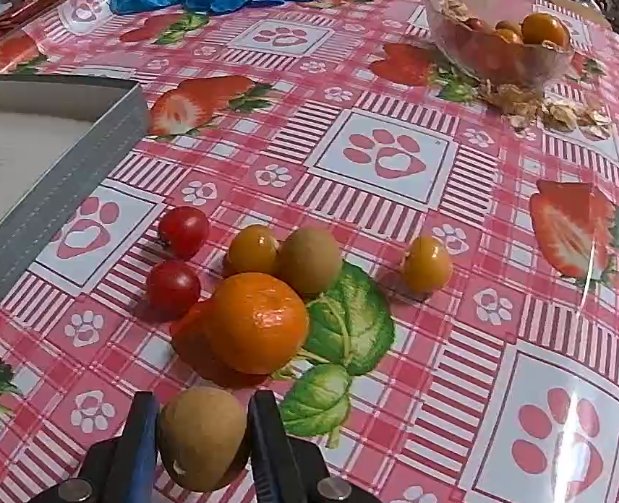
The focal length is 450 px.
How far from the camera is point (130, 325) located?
18.0cm

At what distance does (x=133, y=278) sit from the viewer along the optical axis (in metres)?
0.196

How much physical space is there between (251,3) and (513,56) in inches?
11.19

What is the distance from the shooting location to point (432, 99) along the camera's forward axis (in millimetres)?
294

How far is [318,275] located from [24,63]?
1.284ft

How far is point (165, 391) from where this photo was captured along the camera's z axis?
16.2 cm

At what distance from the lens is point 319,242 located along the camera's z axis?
0.180m

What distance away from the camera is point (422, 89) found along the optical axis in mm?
301

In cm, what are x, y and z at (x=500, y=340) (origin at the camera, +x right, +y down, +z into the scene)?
(8.5, 3.5, 17.8)

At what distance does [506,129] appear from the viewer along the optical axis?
10.86 inches

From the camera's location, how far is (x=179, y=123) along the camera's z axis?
27.8cm

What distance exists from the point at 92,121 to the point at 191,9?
228 millimetres

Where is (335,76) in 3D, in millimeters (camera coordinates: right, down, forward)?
(24, -127, 310)

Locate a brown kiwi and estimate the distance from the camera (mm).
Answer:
(203, 439), 99 mm

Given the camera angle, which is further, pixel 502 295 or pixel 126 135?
pixel 126 135

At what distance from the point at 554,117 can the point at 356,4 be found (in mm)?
238

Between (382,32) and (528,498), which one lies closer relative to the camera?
(528,498)

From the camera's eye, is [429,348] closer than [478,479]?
No
